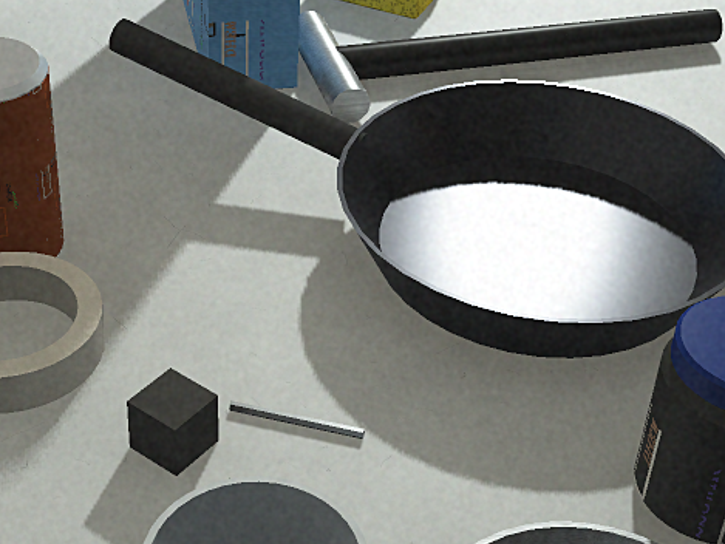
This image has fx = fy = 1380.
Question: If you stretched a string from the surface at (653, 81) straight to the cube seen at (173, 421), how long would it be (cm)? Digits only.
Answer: 49.2

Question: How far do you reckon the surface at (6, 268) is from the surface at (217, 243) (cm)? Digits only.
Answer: 12.5

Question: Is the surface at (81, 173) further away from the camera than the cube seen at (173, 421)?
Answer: yes

